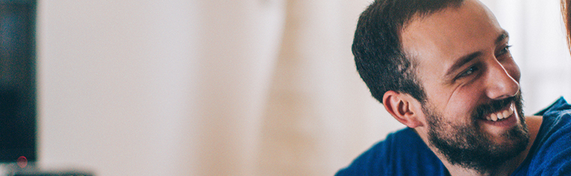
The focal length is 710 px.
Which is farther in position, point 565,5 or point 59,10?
point 59,10

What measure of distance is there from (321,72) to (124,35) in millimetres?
833

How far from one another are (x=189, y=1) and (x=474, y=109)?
231cm

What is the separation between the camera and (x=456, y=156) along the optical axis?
3.50ft

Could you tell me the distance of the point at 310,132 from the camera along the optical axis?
2.94 meters

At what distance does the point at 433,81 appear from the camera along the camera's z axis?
107 cm

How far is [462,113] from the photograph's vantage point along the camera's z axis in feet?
3.40

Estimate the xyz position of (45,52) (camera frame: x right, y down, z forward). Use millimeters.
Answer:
(-919, -139, 2840)

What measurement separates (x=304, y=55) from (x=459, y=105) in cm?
192

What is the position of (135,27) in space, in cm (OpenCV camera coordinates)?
(-62, -25, 305)

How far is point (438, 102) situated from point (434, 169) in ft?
0.55

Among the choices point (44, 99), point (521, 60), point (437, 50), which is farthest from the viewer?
point (44, 99)

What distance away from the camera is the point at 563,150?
933mm

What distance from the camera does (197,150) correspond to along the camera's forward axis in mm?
3225

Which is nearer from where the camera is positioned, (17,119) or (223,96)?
(17,119)

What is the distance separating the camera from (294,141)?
2.98 m

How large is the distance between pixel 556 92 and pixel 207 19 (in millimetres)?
1595

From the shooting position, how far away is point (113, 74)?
3.01 m

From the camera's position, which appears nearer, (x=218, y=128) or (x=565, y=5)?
(x=565, y=5)

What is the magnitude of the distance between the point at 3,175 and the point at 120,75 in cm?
60

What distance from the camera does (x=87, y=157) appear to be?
293 cm

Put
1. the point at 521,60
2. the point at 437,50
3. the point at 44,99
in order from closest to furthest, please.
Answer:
the point at 437,50
the point at 521,60
the point at 44,99

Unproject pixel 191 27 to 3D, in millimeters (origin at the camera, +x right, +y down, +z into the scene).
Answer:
(-413, -268, 3192)
